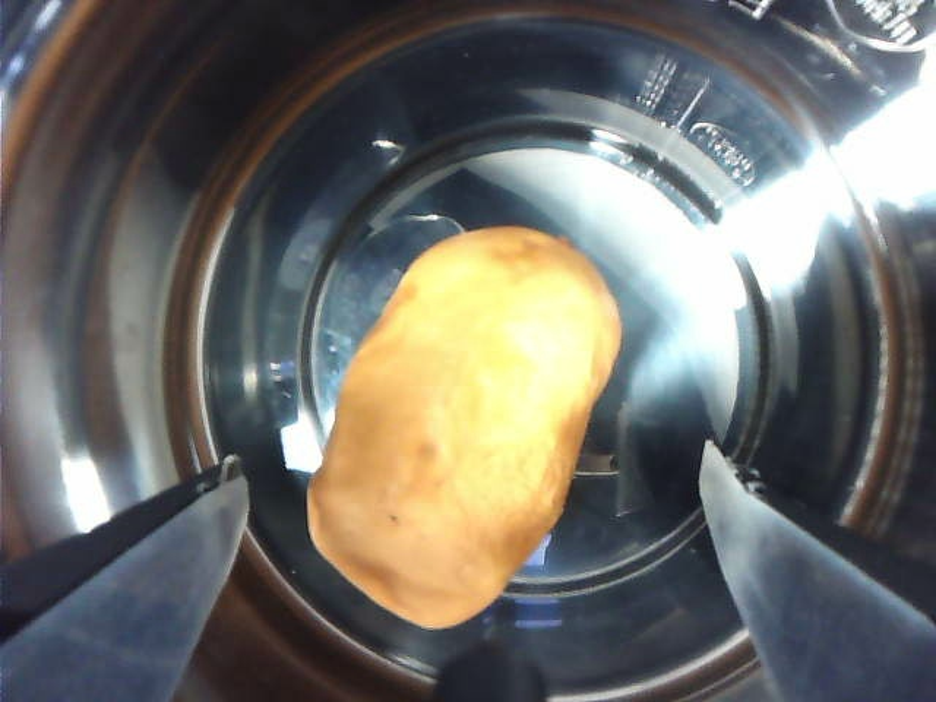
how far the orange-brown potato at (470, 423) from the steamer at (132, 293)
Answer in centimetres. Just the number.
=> 9.6
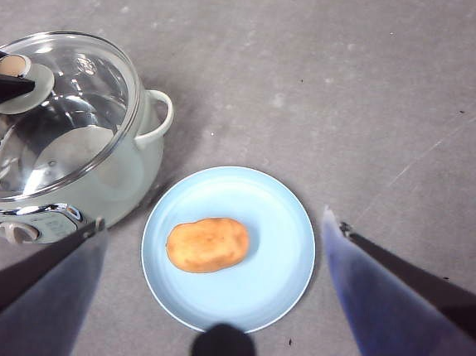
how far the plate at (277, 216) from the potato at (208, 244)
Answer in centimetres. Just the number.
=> 10.7
